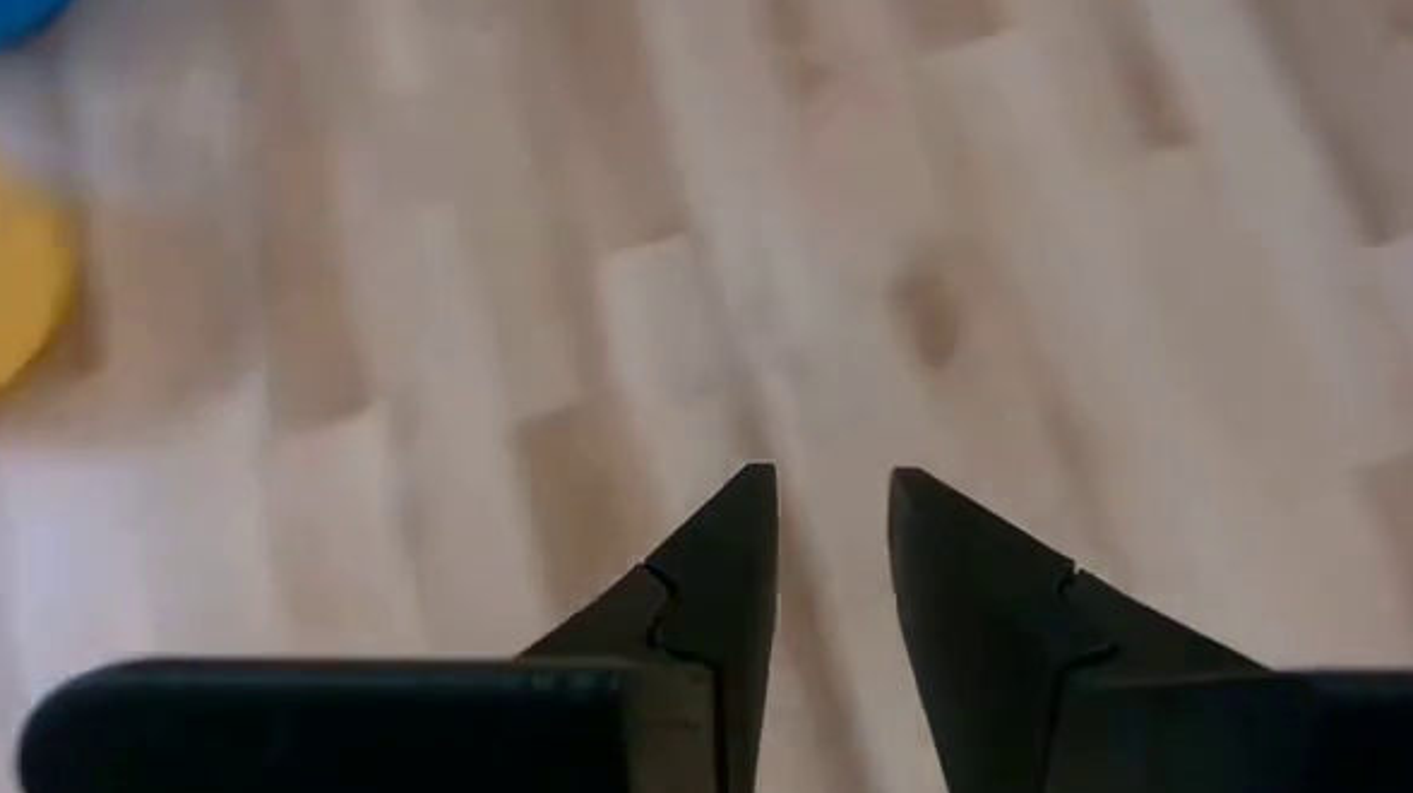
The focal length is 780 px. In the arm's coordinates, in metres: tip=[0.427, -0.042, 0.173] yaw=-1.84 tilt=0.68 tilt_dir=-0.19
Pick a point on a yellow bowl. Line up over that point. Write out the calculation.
Yellow bowl: at (32, 241)
Spot straight below the gripper: (829, 588)
Gap right in the picture ≈ -0.273 m
Gap up in the picture ≈ 0.113 m
Picture right, in the arm's axes = (cos(yaw), sin(yaw)) = (cos(-1.84), sin(-1.84)) = (-0.266, -0.964)
Picture up, in the arm's axes = (-sin(yaw), cos(yaw)) = (0.964, -0.266)
Move = gap right × picture right + gap up × picture up = -0.273 × (-0.266, -0.964) + 0.113 × (0.964, -0.266) = (0.182, 0.233) m
New position = tip + move = (0.427, -0.042) + (0.182, 0.233) = (0.609, 0.191) m
Length of the move = √(0.182² + 0.233²) = 0.296 m
Already lined up (within 0.02 m)? 0.296 ≥ 0.02, so no
